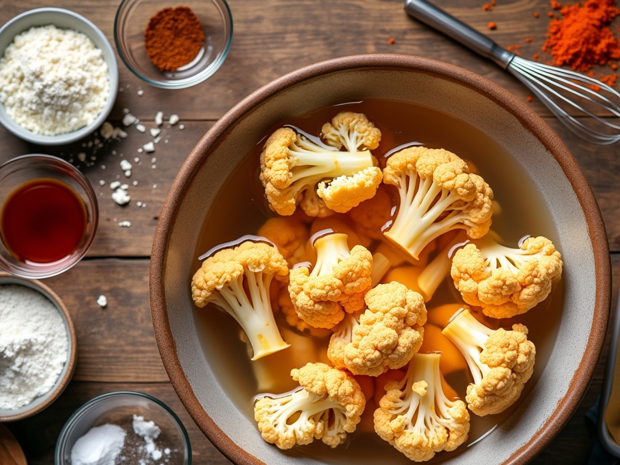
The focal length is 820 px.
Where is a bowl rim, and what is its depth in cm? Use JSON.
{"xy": [578, 376], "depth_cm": 47.1}
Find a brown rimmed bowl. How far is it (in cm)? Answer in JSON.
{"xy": [540, 175], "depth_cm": 50.9}
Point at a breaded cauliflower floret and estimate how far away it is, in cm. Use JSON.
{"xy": [320, 167], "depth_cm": 50.9}
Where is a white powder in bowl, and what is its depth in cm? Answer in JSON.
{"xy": [52, 80], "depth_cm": 52.4}
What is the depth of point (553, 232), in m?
0.519
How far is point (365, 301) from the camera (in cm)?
50.5
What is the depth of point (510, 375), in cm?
48.6
